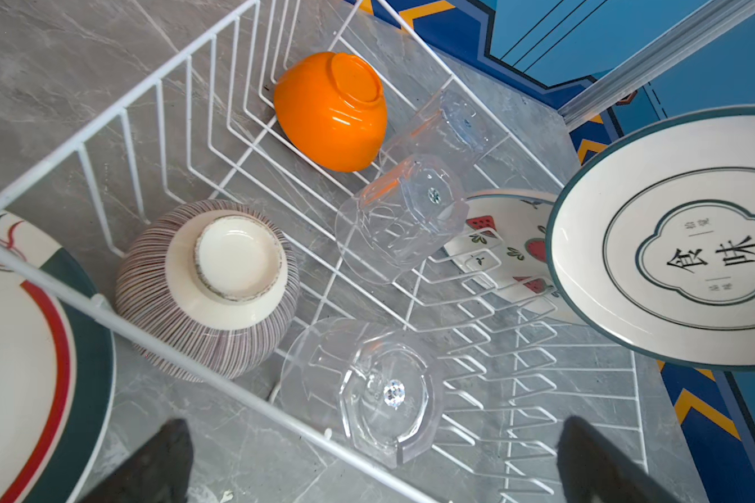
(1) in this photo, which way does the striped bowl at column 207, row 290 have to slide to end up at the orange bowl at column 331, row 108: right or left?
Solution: Right.
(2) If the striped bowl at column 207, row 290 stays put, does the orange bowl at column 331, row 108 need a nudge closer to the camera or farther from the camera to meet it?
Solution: Closer.
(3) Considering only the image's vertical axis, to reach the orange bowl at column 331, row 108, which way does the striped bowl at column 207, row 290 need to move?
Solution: Up.
